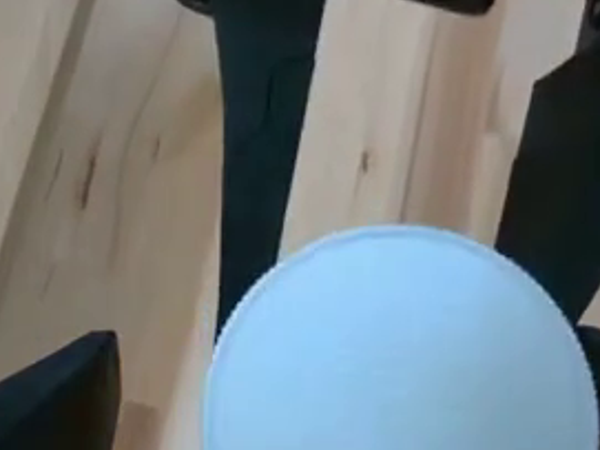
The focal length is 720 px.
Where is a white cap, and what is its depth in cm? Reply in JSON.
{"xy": [404, 422], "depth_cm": 7.9}
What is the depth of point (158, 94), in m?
0.419
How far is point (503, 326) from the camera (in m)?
0.081
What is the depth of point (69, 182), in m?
0.413
